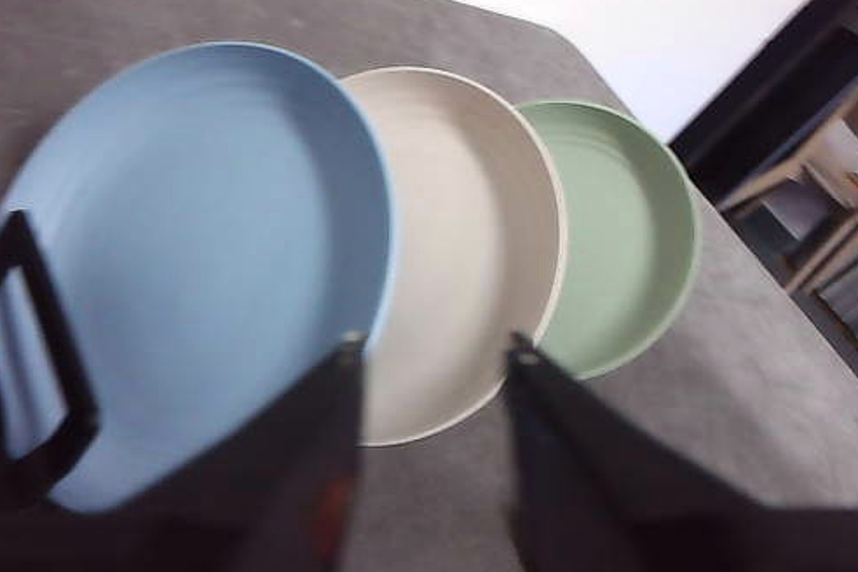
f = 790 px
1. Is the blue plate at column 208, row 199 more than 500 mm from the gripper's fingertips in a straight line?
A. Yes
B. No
B
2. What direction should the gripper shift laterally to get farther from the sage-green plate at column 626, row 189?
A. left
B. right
A
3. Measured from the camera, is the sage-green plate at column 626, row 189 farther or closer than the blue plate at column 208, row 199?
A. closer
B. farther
B
